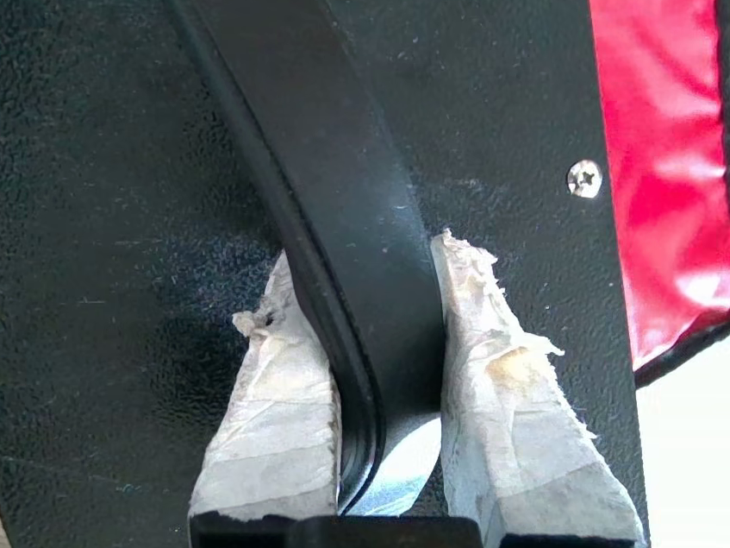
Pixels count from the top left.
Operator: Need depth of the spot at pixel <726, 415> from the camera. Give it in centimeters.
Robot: 44.6 cm
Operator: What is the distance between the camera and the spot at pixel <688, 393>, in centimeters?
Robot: 43.6 cm
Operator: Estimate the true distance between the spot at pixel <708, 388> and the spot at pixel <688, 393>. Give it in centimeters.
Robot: 1.7 cm
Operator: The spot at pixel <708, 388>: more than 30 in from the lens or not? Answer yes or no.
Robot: no
